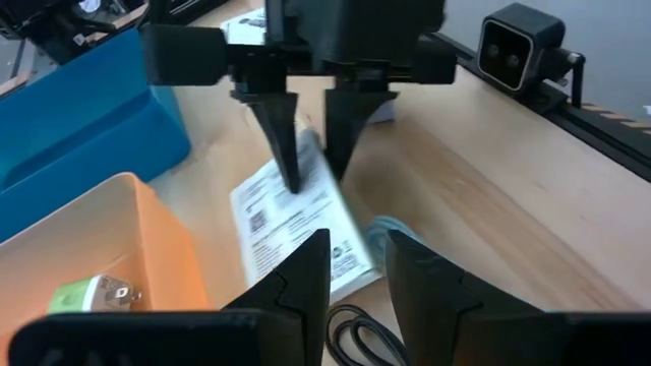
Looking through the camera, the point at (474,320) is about 0.054 meters away.
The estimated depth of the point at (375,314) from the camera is 0.193 meters.
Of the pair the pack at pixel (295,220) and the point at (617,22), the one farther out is the point at (617,22).
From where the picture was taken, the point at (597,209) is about 0.190 meters away.
